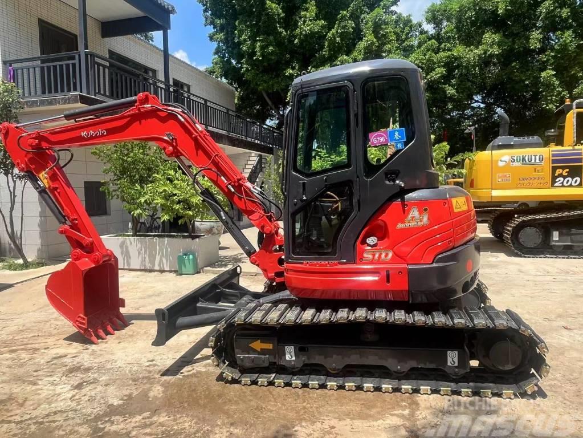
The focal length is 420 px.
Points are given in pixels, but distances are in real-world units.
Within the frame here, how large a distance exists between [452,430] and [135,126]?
13.4 ft

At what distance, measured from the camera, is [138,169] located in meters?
8.73

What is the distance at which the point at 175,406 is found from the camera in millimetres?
3336

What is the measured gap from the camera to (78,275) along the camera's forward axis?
456 centimetres

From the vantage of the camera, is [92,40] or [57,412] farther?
[92,40]

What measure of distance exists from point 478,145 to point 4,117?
66.8ft

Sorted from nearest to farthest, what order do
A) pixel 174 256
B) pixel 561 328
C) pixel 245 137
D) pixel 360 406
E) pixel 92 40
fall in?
pixel 360 406 < pixel 561 328 < pixel 174 256 < pixel 92 40 < pixel 245 137

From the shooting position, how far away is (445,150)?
13211 mm

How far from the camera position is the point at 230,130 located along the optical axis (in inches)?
639

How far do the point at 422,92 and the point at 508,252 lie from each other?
8.18 metres

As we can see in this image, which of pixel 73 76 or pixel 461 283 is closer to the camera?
pixel 461 283

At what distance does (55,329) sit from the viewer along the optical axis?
17.1ft

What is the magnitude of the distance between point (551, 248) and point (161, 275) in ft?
28.3

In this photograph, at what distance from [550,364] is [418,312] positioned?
1.69m

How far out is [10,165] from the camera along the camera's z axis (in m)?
8.38

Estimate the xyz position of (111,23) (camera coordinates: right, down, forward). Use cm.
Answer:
(-522, -568, 1209)

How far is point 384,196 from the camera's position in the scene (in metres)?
3.30

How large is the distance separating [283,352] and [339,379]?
0.52 m

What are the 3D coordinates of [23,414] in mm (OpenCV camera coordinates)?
(-2115, 1546, 3283)

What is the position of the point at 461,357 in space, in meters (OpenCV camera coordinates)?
(1.36, 1.10, 3.32)

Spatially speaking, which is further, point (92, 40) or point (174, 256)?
point (92, 40)

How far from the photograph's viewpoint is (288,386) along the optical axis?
3.62m

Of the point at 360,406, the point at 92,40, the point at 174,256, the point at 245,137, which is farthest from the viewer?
the point at 245,137
